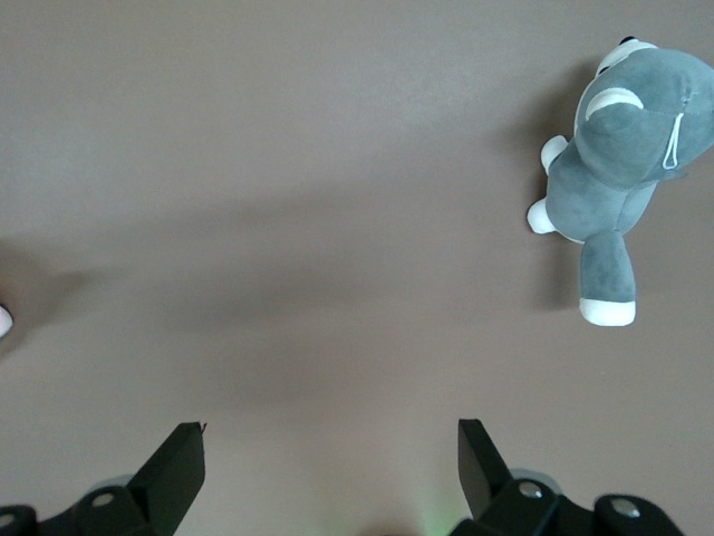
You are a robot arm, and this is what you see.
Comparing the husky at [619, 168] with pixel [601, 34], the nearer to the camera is the husky at [619, 168].
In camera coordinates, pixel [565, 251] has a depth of 0.54 metres.
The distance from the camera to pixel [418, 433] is 0.61 metres.
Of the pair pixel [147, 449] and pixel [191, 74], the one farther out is pixel [147, 449].
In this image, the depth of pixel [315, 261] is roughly 0.54 metres.
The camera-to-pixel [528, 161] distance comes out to 0.50 metres.
